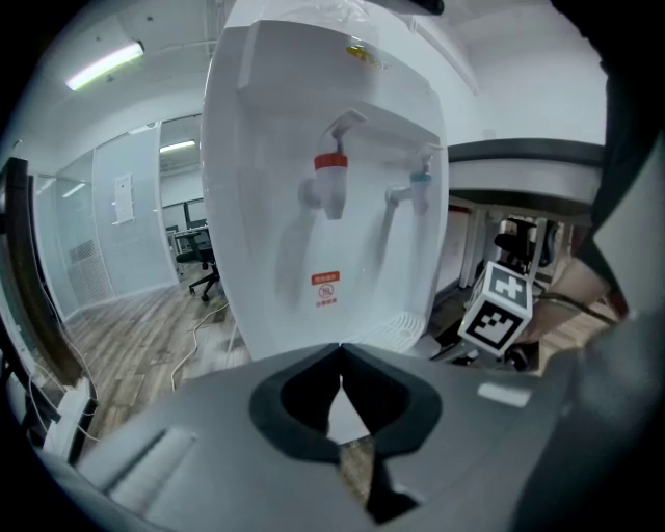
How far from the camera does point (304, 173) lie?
130 mm

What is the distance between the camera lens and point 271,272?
0.471 ft

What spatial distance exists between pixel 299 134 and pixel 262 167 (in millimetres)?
46

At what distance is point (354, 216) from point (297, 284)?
0.098 m

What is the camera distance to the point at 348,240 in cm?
17.7

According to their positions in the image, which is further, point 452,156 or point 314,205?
point 452,156

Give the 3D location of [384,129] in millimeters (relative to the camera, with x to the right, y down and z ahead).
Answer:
(58, -156, 140)

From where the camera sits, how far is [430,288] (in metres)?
0.250

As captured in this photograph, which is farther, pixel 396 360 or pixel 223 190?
pixel 223 190

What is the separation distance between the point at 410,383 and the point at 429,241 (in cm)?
23.9

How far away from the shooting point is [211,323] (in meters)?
0.863

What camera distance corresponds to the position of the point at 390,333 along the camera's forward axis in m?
0.231

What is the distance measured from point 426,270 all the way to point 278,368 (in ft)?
0.868

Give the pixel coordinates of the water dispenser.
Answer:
(323, 186)

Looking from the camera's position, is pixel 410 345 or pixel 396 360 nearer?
pixel 396 360

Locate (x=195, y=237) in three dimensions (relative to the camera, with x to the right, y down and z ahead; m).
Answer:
(-1.151, -0.237, 1.045)

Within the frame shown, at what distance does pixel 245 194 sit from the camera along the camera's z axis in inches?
4.43

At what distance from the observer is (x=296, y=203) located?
0.136m
